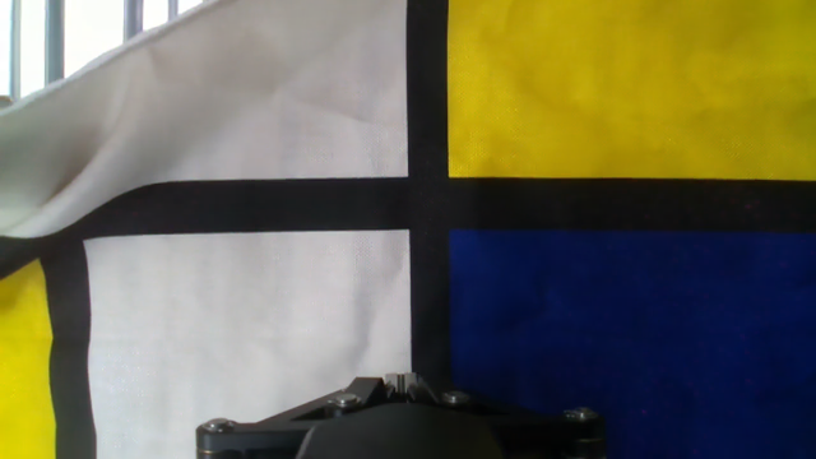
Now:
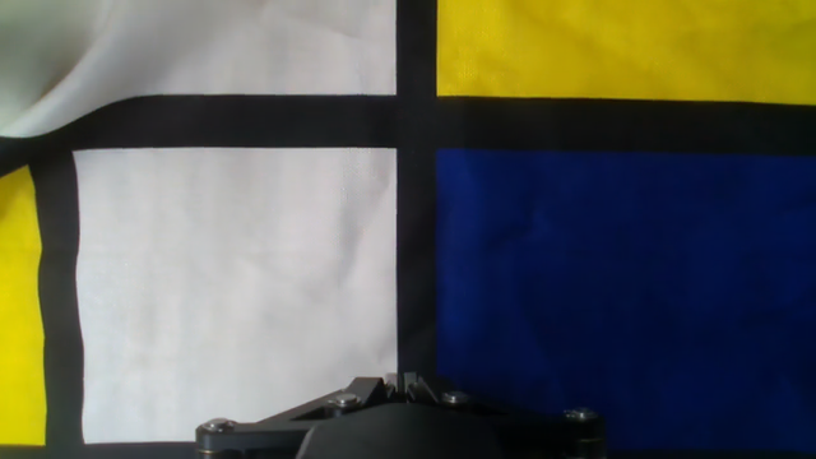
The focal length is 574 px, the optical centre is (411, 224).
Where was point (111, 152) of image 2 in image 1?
[122, 239]
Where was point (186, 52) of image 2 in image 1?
[198, 140]
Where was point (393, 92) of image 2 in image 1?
[405, 174]
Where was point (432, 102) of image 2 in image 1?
[445, 183]
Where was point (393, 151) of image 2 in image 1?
[405, 232]
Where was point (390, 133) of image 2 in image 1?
[403, 214]
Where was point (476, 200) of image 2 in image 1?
[490, 281]
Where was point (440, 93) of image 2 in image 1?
[452, 175]
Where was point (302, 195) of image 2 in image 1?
[315, 278]
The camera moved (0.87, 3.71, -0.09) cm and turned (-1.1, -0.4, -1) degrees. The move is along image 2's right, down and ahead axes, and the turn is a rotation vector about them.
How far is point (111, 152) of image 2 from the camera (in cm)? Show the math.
In image 1: (122, 239)
Lens distortion: small
Corrected for the turn = (122, 239) rotated by (1.1, 0.4, 1) degrees = (127, 223)
Disparity in y = 223 - 152 = 71 px
Pixels from centre = 223 - 224 = -1 px
Depth = (focal length * move down - pixels from centre * move ahead) / disparity = (574 * 3.71 - (-1) * (-0.09)) / 71 = (2129.54 - 0.09) / 71 = 2129.45 / 71 = 30.0 cm
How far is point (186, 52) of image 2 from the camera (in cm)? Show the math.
In image 1: (198, 140)
Lens distortion: small
Corrected for the turn = (198, 140) rotated by (1.1, 0.4, 1) degrees = (203, 125)
Disparity in y = 125 - 52 = 73 px
Pixels from centre = 125 - 224 = -99 px
Depth = (focal length * move down - pixels from centre * move ahead) / disparity = (574 * 3.71 - (-99) * (-0.09)) / 73 = (2129.54 - 8.91) / 73 = 2120.63 / 73 = 29.0 cm
